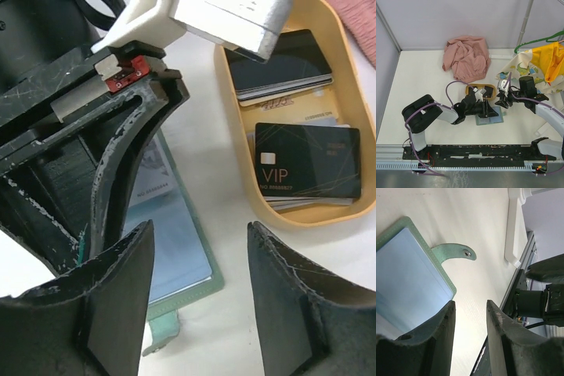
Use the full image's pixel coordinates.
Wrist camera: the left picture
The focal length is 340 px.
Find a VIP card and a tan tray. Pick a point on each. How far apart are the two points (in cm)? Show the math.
VIP card: pixel (308, 160), depth ≈ 26.0 cm
Tan tray: pixel (374, 156), depth ≈ 25.5 cm
Gap in the image plane ≈ 4.9 cm
Depth gap = 26.0 - 25.5 = 0.5 cm
Straight-line distance = sqrt(gap in the image plane^2 + depth gap^2) = sqrt(4.9^2 + 0.5^2) = 4.9 cm
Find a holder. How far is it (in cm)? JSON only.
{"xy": [178, 243], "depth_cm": 25.5}
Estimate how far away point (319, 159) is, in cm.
26.1
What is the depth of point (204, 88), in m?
0.293
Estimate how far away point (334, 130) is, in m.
0.265
